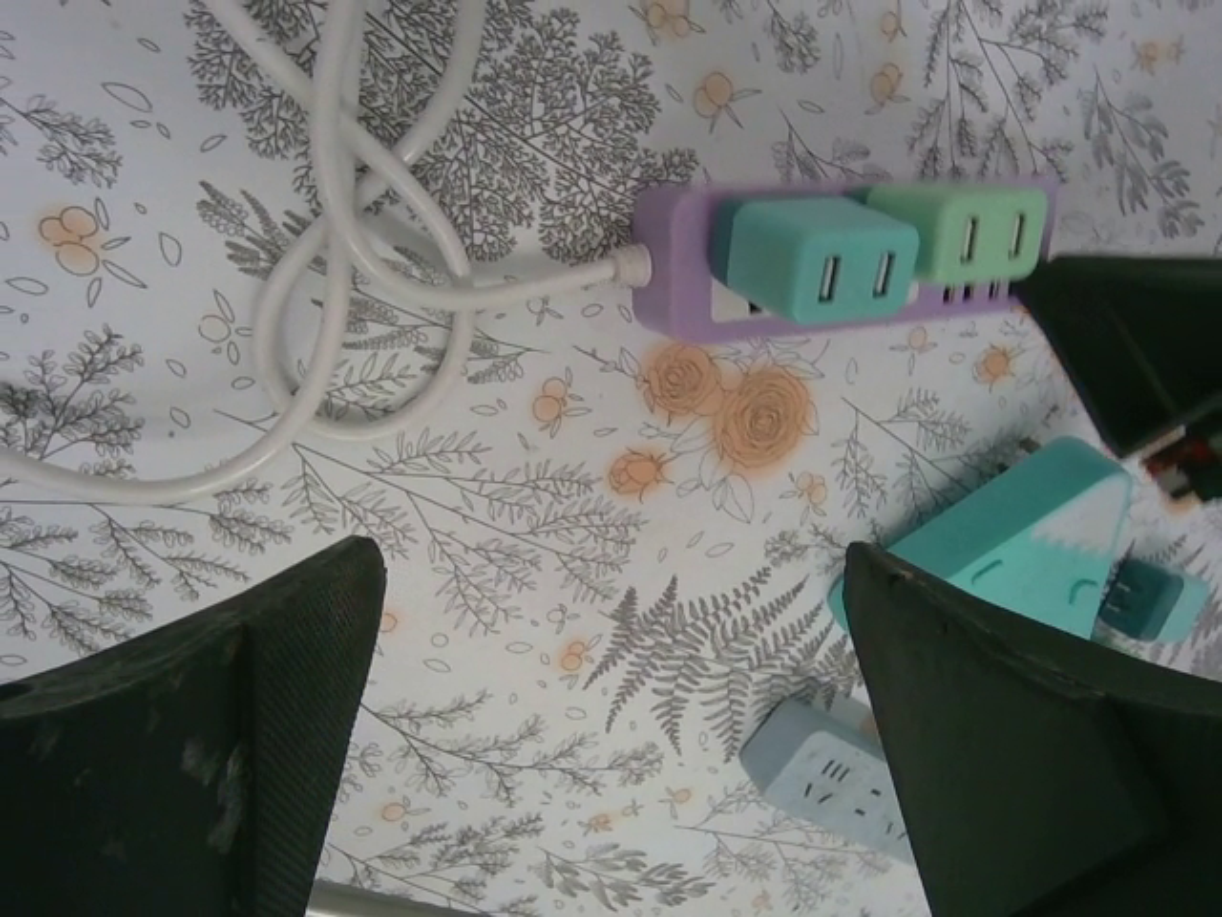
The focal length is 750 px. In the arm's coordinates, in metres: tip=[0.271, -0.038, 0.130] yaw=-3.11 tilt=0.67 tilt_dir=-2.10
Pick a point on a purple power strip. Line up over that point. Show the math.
Purple power strip: pixel (673, 220)
Going straight down, the gripper lands at: (476, 414)
Error right in the picture ≈ 0.056 m
Error up in the picture ≈ 0.062 m
Picture right, in the arm's axes = (cos(yaw), sin(yaw)) = (cos(-3.11), sin(-3.11)) = (-1.000, -0.032)
Picture up, in the arm's axes = (-sin(yaw), cos(yaw)) = (0.032, -1.000)
Move = error right × picture right + error up × picture up = 0.056 × (-1.000, -0.032) + 0.062 × (0.032, -1.000) = (-0.054, -0.064) m
Target = tip + move = (0.271, -0.038) + (-0.054, -0.064) = (0.217, -0.102) m
Distance to move = √((-0.054)² + (-0.064)²) = 0.084 m
Lined up already (within 0.02 m)? 0.084 ≥ 0.02, so no
